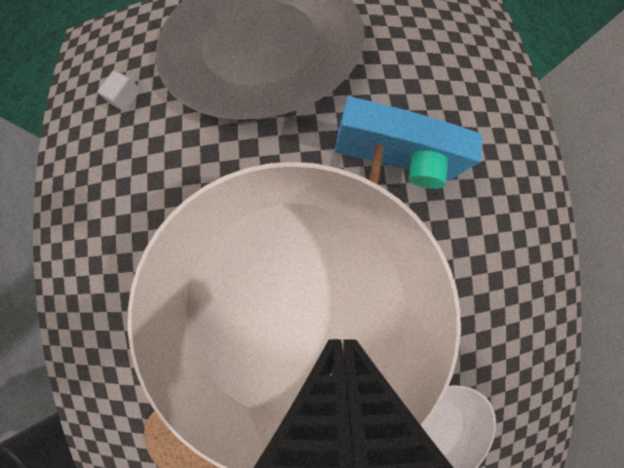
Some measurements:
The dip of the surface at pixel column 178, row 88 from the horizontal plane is 21 deg.
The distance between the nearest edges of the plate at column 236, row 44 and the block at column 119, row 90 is 2.4 centimeters.
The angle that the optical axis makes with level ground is 84 deg.
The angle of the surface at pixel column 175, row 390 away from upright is 3 deg.
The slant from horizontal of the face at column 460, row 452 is 43 deg.
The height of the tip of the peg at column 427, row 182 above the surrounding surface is 1.7 centimeters.
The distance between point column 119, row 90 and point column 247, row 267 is 17.9 centimeters.
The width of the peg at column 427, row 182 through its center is 2.5 centimeters.
